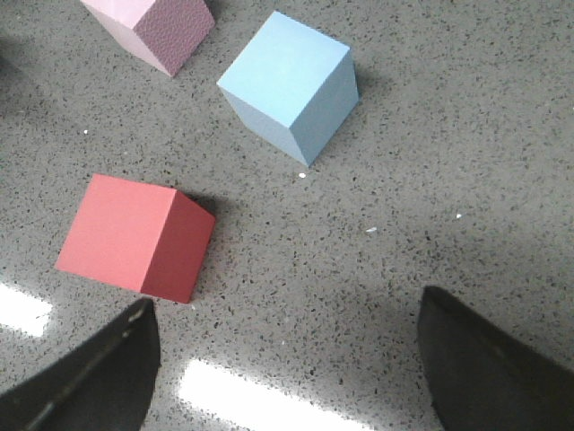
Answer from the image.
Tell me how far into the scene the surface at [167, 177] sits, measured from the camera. about 33.5 centimeters
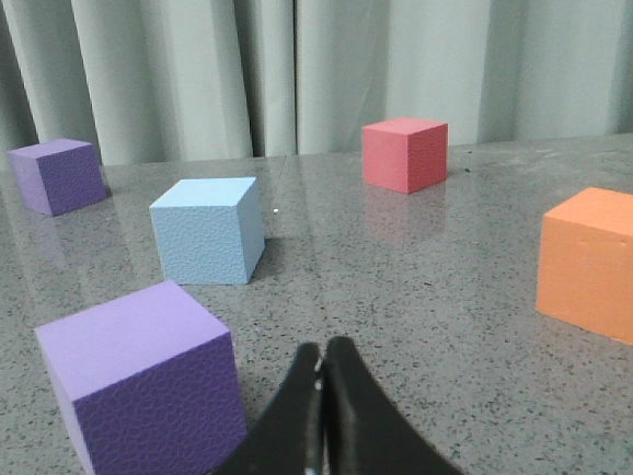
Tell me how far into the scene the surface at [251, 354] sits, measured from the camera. about 30.3 centimeters
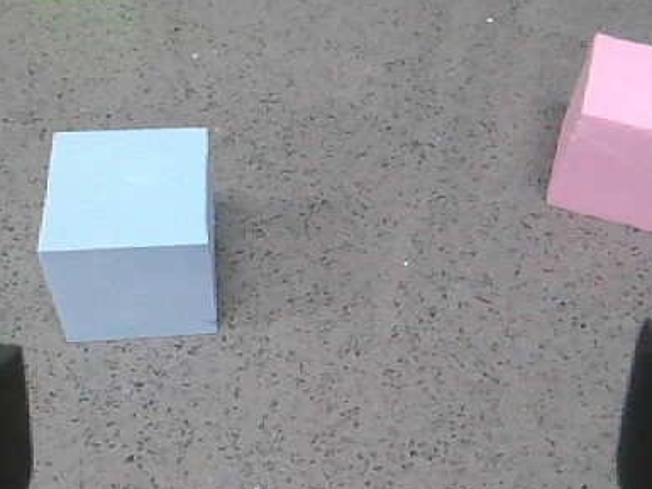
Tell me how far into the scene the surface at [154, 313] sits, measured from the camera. about 32.9 centimeters
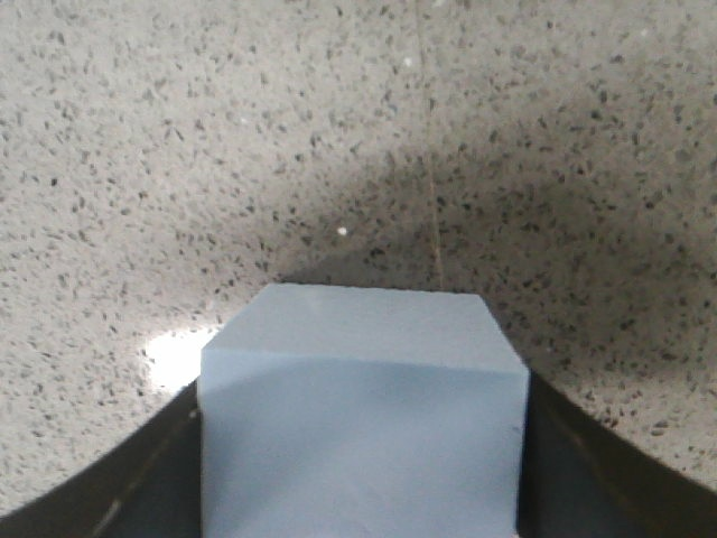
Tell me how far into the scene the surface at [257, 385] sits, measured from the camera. about 10.0 centimeters
